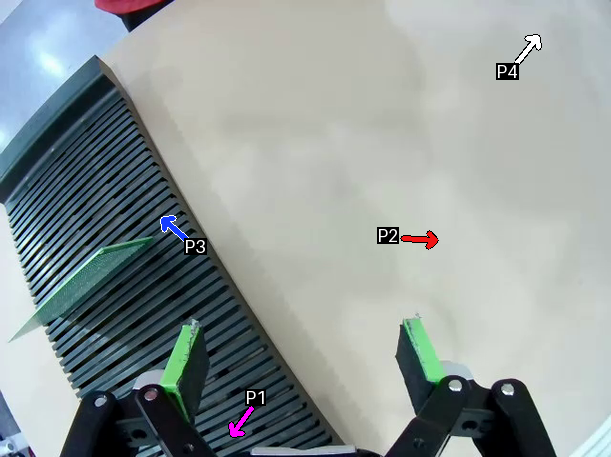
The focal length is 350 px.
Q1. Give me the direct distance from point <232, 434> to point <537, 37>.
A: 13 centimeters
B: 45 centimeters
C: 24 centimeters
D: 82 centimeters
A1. B

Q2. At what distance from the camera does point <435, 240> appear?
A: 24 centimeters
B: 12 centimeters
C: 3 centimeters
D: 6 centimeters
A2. A

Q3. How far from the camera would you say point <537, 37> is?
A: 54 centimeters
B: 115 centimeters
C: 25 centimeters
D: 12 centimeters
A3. C

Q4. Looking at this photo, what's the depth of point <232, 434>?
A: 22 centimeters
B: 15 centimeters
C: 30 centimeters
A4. A

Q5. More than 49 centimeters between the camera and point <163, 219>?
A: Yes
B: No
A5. B

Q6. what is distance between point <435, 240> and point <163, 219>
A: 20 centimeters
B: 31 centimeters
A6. A

